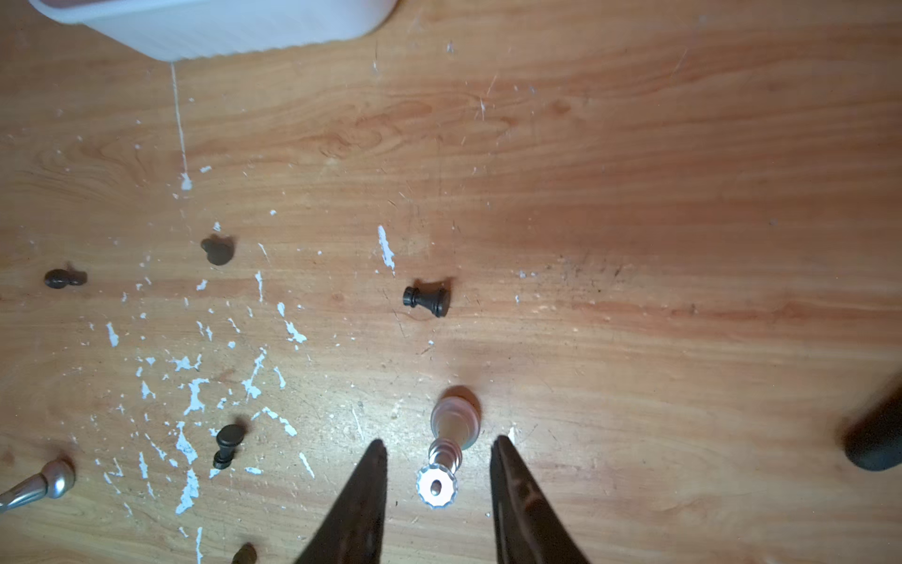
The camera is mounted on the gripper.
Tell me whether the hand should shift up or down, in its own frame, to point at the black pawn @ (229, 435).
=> Down
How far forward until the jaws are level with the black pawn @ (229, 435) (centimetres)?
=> 9.4 centimetres
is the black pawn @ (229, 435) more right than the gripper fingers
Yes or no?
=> No
